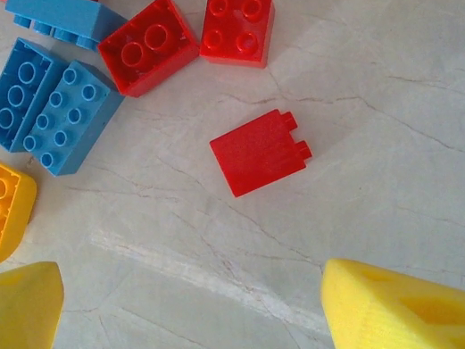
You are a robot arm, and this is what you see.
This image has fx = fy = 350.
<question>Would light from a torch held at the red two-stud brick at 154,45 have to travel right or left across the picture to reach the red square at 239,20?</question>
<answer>Right.</answer>
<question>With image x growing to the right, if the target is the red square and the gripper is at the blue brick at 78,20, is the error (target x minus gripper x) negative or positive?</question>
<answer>Positive.</answer>
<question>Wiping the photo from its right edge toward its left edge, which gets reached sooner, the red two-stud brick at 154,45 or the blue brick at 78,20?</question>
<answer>The red two-stud brick.</answer>
